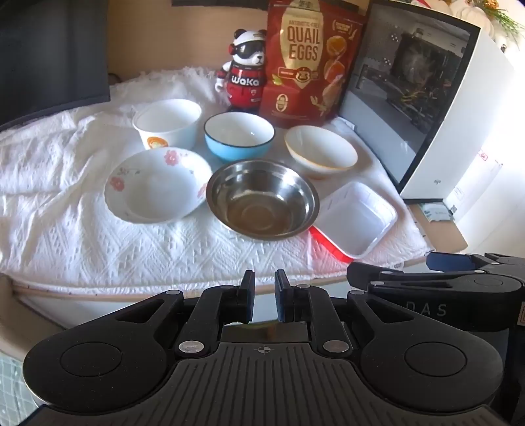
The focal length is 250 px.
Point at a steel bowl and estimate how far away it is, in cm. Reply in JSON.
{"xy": [259, 199], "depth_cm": 43.1}
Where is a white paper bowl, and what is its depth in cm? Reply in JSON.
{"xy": [325, 154], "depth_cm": 52.3}
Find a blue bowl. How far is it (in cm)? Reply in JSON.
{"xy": [234, 135], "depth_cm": 50.3}
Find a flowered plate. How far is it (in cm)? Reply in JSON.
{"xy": [159, 185], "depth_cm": 41.2}
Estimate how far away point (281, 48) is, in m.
0.452
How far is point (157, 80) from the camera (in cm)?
53.7
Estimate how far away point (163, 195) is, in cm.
40.0
